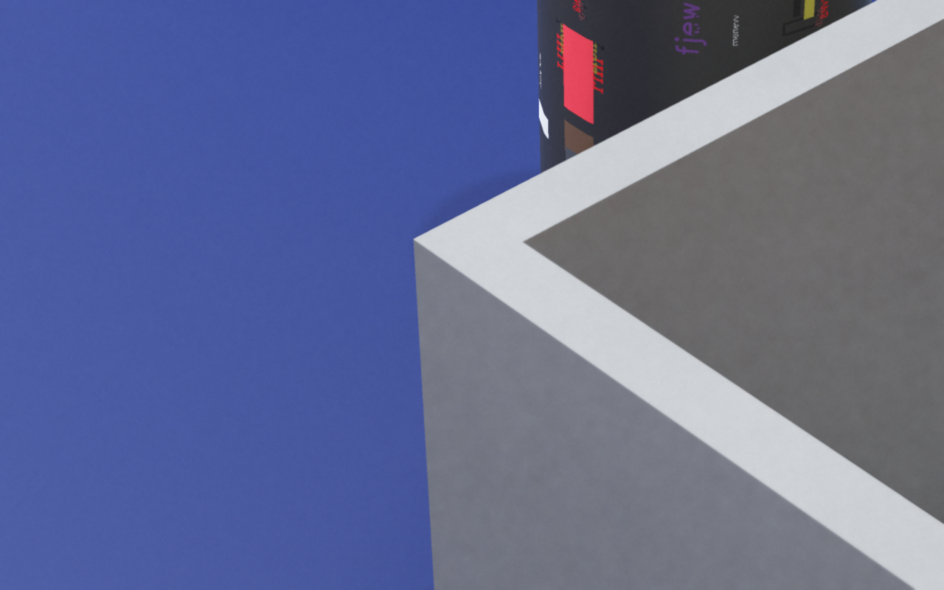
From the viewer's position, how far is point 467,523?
0.38m

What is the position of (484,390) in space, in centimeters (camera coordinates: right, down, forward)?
(0.2, 1.4, 36.1)

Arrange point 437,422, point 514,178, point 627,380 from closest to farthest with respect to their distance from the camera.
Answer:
point 627,380 → point 437,422 → point 514,178

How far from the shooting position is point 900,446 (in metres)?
0.45

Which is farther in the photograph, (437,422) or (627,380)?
(437,422)

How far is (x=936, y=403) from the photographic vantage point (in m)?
0.46

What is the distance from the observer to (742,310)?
1.316 feet

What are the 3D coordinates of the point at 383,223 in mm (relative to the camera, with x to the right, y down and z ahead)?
(-20, -16, 567)

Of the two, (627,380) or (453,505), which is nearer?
(627,380)

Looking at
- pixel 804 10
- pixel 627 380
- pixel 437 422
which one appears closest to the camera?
pixel 627 380

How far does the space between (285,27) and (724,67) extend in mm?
219

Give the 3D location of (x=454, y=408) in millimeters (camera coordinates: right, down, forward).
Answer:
(-3, 17, 370)

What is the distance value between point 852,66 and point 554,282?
0.233ft

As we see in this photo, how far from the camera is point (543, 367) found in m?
0.35

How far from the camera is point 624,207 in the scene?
36.9cm

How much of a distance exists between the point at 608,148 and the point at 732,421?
0.06m

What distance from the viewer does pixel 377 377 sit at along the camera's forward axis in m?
0.52

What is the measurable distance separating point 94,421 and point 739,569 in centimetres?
21.8

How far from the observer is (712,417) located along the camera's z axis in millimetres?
326

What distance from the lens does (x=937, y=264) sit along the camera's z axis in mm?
434

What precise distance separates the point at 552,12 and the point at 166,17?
21.1 centimetres
